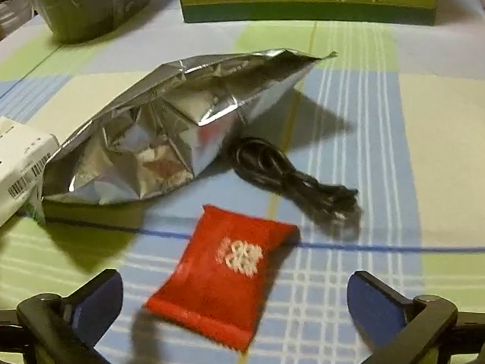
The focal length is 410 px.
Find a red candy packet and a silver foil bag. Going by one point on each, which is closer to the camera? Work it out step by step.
Red candy packet: pixel (223, 273), depth ≈ 16.3 cm
Silver foil bag: pixel (177, 125), depth ≈ 20.2 cm
Compare the depths: 16.3 < 20.2
Closer to the camera: red candy packet
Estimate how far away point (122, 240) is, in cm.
20.1
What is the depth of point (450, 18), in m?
0.383
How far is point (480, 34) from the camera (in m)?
0.348
